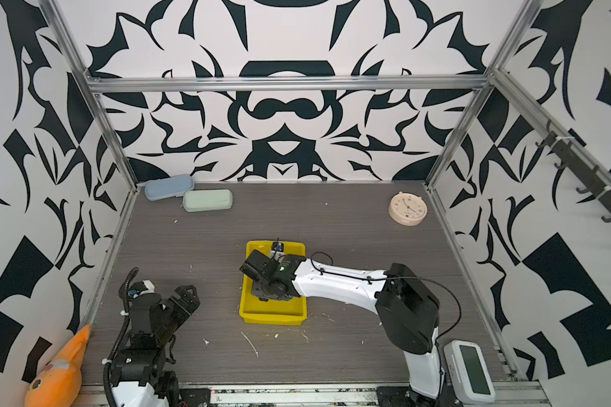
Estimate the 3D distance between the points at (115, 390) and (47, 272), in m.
0.443
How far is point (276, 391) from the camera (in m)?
0.783
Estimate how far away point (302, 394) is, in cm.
77.8
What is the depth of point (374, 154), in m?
1.188
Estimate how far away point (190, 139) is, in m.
1.135
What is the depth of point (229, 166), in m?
1.225
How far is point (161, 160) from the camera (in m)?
1.191
